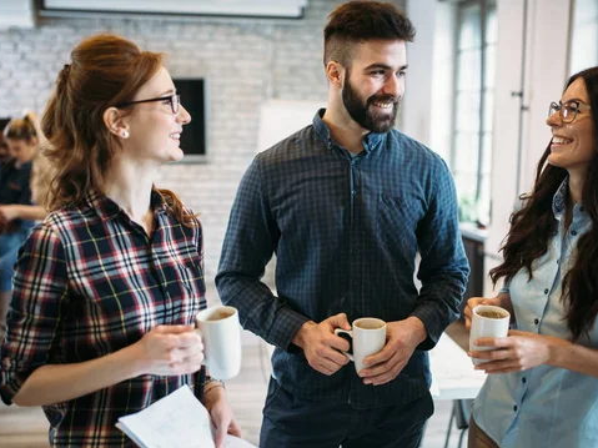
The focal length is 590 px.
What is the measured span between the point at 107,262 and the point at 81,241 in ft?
0.19

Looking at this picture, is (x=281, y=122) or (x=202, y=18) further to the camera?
(x=202, y=18)

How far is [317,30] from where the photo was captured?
248 inches

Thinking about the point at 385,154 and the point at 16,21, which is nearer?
the point at 385,154

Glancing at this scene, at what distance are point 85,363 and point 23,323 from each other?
0.12 m

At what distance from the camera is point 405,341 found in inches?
51.8

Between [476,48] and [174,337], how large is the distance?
4.85 meters

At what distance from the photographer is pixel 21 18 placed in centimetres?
587

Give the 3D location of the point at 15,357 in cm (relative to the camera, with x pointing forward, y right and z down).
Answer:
(102, -48, 23)

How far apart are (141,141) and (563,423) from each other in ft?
3.55

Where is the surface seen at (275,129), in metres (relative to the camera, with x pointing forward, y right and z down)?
(5.06, -0.20, -0.81)

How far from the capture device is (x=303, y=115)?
504cm

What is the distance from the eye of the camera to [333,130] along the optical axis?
1.53 metres

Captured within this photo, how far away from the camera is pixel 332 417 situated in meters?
1.46

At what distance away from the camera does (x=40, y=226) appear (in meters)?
1.05

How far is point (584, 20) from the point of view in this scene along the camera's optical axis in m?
3.47

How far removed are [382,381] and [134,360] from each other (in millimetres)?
542

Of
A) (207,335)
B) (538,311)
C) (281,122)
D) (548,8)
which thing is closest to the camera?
(207,335)

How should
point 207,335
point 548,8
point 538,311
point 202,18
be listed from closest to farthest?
1. point 207,335
2. point 538,311
3. point 548,8
4. point 202,18

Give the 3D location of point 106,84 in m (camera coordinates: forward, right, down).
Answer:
(1.12, -0.36, -0.26)

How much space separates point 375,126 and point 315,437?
0.78m

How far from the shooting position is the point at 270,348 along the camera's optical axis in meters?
2.31

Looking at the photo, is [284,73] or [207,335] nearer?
[207,335]
